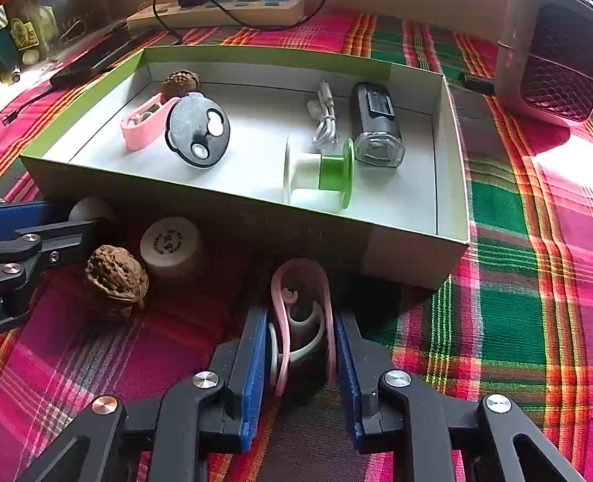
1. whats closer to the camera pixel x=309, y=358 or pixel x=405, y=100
pixel x=309, y=358
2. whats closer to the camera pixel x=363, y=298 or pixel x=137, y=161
pixel x=363, y=298
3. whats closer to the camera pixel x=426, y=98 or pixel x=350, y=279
pixel x=350, y=279
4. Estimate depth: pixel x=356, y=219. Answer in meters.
0.114
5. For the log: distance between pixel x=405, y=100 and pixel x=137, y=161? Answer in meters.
0.185
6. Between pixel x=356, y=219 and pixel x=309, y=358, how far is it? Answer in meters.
0.052
